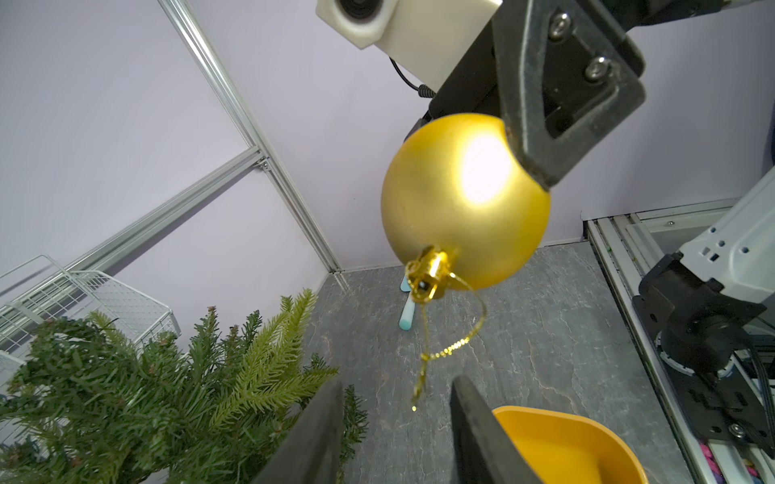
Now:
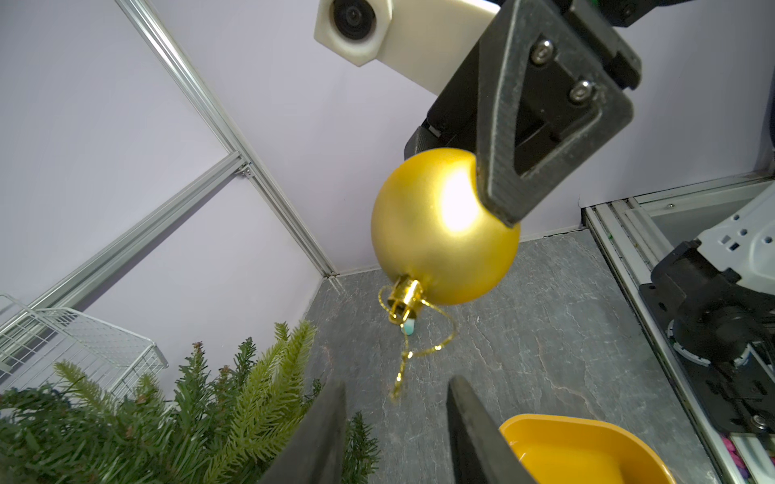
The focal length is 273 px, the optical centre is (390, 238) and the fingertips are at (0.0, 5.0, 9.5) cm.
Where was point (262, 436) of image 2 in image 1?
[263, 390]
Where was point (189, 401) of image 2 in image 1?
[201, 356]
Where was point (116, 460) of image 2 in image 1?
[140, 390]
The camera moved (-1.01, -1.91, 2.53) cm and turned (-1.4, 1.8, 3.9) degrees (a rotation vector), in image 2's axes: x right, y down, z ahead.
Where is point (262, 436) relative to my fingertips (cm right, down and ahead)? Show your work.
Same point in image 1: (263, 390)
Lens distortion: small
Without the rotation = (263, 390) rotated by (1.4, -1.8, -3.9) degrees = (265, 392)
Disparity in y = 392 - 436 = -44 px
Pixels from centre = 392 - 238 = 154 px
Depth = (focal length × move down - pixels from centre × move ahead) / disparity = (273 × (-1.91) - 154 × 2.53) / (-44) = (-521.43 - 389.62) / (-44) = -911.05 / (-44) = 20.7 cm
Right of the camera ≈ -9.8 cm
Down from the camera ≈ 14.1 cm
Offset = (right, down, depth) - fingertips = (-9.8, 14.1, 20.7) - (0.0, 5.0, 9.5) = (-9.8, 9.1, 11.2) cm
Between the fingers? no
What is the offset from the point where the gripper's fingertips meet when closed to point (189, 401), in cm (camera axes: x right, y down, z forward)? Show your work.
Same point in image 1: (201, 356)
Lens distortion: small
Without the rotation = (201, 356) rotated by (1.4, -1.8, -3.9) degrees = (199, 364)
Disparity in y = 364 - 401 = -37 px
Pixels from centre = 364 - 238 = 126 px
Depth = (focal length × move down - pixels from centre × move ahead) / disparity = (273 × (-1.91) - 126 × 2.53) / (-37) = (-521.43 - 318.78) / (-37) = -840.21 / (-37) = 22.7 cm
Right of the camera ≈ -16.8 cm
Down from the camera ≈ 12.8 cm
Offset = (right, down, depth) - fingertips = (-16.8, 12.8, 22.7) - (0.0, 5.0, 9.5) = (-16.8, 7.8, 13.2) cm
Between the fingers? no
